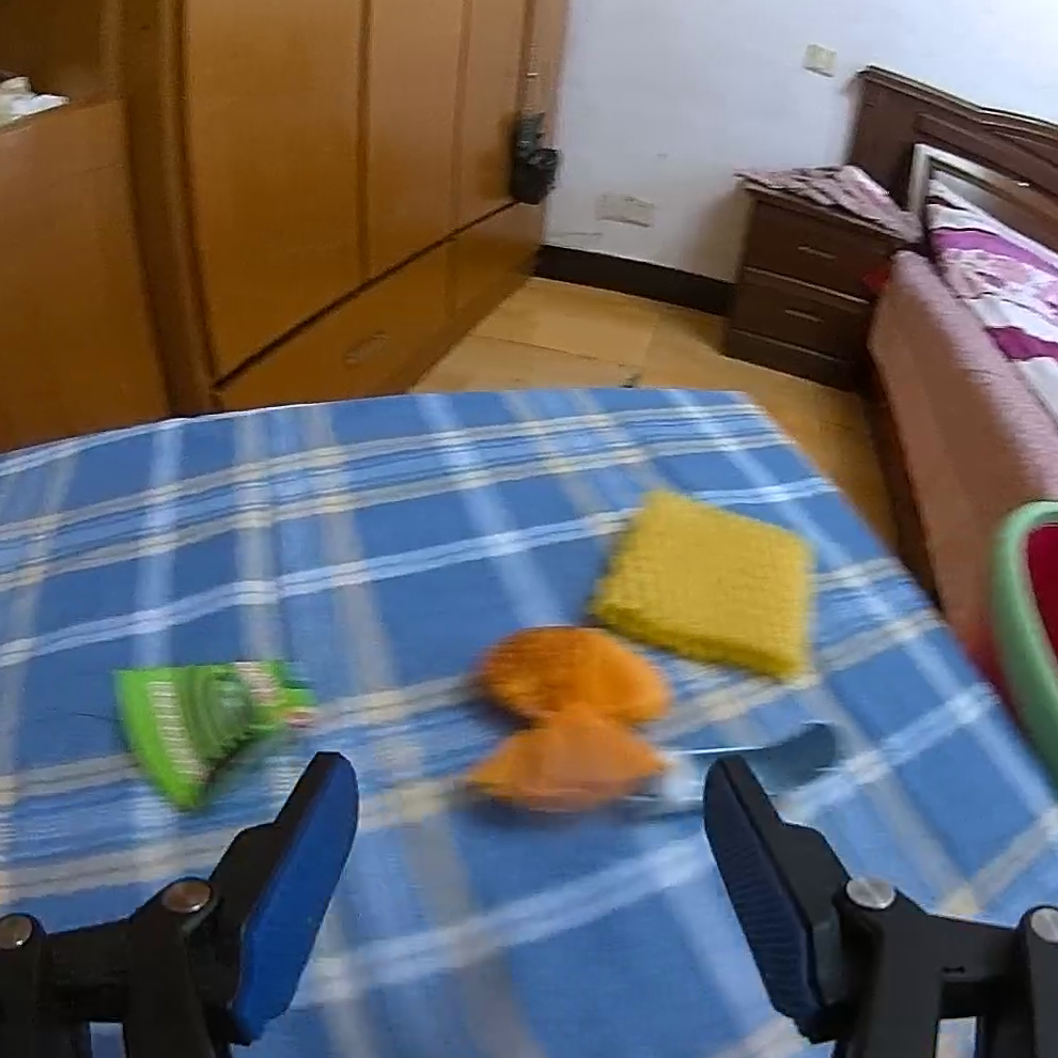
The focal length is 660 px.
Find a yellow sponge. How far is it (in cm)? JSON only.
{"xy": [715, 585], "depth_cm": 25.4}
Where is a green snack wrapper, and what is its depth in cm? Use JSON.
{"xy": [186, 719], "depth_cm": 18.9}
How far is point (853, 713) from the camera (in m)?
0.231
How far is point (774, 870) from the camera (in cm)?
7.9
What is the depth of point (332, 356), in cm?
102.2
